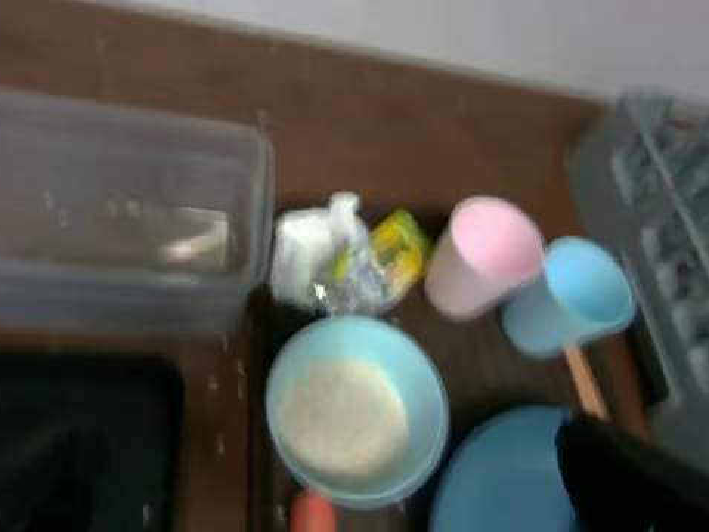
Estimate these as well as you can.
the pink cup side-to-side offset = Right 5 inches.
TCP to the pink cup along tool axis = 11 inches.
